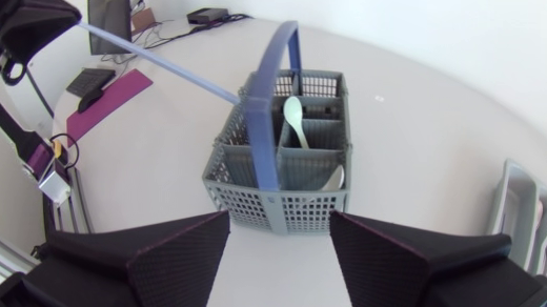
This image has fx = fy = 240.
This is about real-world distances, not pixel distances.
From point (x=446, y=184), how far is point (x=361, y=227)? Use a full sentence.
The segment joining point (x=446, y=184) and point (x=361, y=227) has a length of 0.349m.
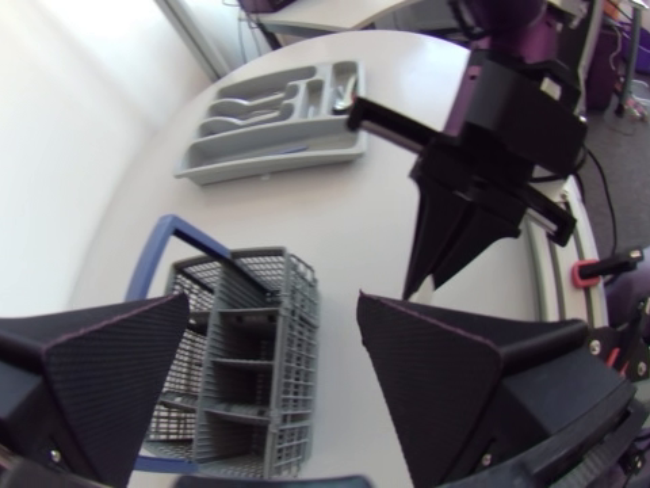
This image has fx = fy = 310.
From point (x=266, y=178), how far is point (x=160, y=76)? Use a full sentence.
The segment joining point (x=266, y=178) and point (x=160, y=76) has a length of 0.722m.
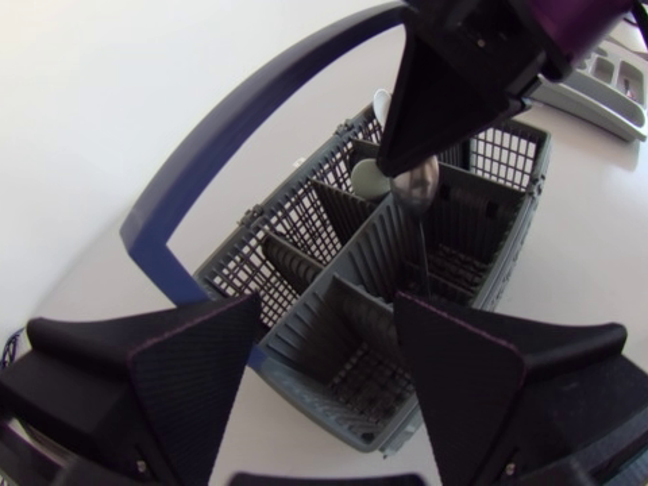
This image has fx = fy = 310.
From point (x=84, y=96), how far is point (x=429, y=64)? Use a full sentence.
The segment joining point (x=84, y=96) and point (x=429, y=64) has a length of 0.588m.
